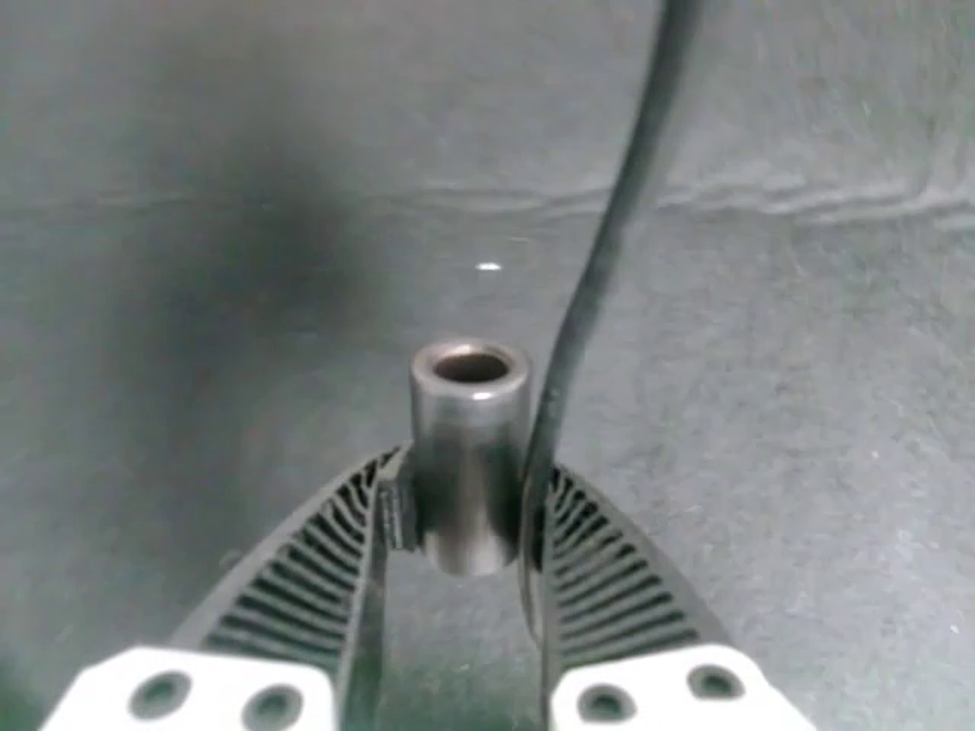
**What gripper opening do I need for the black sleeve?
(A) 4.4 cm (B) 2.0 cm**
(B)

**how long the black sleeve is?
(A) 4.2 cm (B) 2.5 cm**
(A)

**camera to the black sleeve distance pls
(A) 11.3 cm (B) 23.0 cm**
(A)

